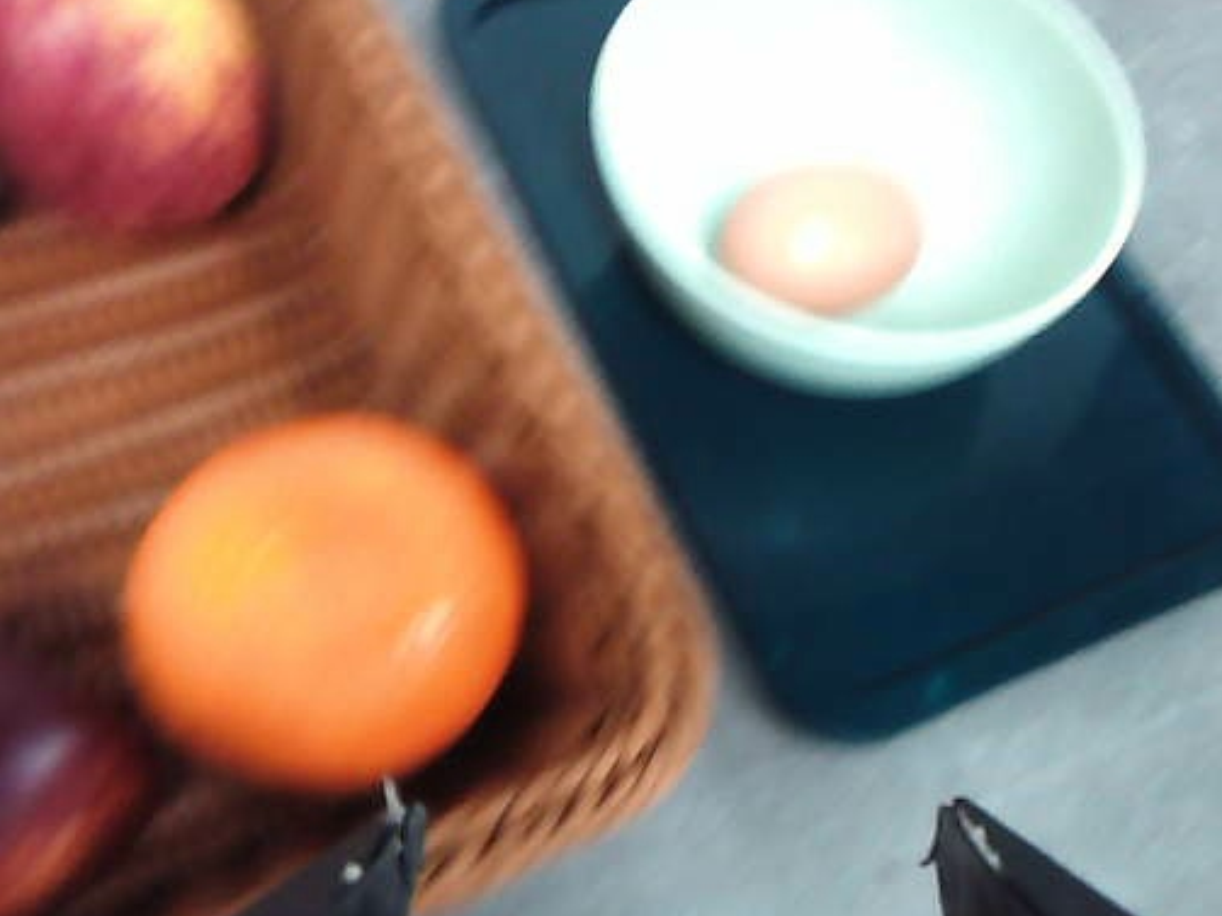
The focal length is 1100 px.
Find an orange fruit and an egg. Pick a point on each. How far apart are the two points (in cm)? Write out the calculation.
Orange fruit: at (326, 586), depth ~ 21.0 cm
Egg: at (822, 239), depth ~ 32.7 cm
Offset across the image ~ 14.8 cm
Depth offset = 32.7 - 21.0 = 11.7 cm
Distance = sqrt(offset across the image**2 + depth offset**2) = sqrt(14.8**2 + 11.7**2) = 18.9 cm
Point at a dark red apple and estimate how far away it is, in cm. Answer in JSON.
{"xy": [13, 786], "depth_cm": 19.7}
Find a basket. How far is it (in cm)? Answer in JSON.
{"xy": [66, 365], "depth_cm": 28.4}
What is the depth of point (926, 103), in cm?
33.3
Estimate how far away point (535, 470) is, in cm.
24.3
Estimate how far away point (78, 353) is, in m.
0.286
